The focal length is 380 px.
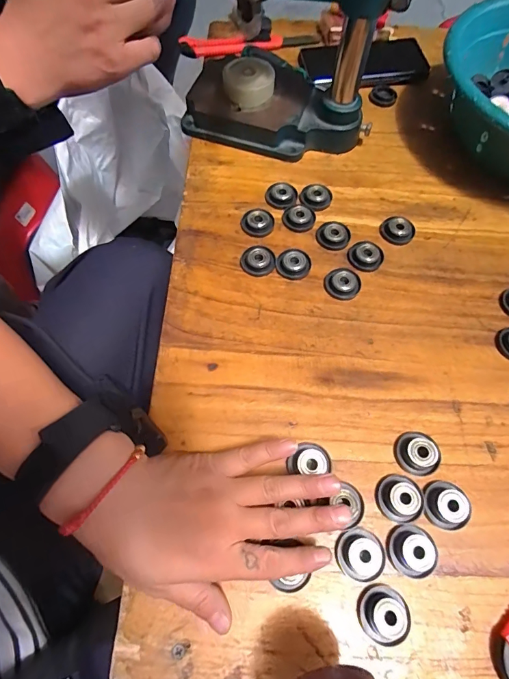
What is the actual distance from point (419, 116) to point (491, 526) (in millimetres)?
446

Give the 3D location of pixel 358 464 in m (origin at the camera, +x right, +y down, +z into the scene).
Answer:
(0.081, 0.097, 0.298)

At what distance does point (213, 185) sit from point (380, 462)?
1.038ft

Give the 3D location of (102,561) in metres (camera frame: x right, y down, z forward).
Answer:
(-0.087, 0.127, 0.220)

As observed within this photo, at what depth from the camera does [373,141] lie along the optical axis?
44.3 cm

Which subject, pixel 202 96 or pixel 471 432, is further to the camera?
pixel 202 96

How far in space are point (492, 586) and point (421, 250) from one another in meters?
0.285

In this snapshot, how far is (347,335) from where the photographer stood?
0.342m

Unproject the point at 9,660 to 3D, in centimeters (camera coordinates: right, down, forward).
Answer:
(-17.4, 22.8, 27.3)

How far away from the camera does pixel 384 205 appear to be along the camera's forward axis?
406mm

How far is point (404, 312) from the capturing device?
1.163 feet

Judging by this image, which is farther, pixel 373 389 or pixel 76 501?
pixel 373 389

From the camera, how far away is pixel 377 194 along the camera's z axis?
16.18 inches

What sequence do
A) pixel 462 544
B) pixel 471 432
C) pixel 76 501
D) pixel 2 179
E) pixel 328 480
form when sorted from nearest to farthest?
pixel 76 501 < pixel 328 480 < pixel 462 544 < pixel 471 432 < pixel 2 179

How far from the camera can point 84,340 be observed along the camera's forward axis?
35.2cm

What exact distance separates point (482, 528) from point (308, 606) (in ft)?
0.456

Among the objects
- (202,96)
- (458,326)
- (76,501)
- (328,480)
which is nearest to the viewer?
(76,501)

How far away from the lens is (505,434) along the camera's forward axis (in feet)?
1.019

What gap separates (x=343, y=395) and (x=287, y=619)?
16.2cm

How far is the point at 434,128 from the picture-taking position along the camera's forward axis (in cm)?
45.7

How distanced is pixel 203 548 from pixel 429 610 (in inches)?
6.43

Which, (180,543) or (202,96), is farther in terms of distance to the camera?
(202,96)

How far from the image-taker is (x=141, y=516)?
22.4 centimetres
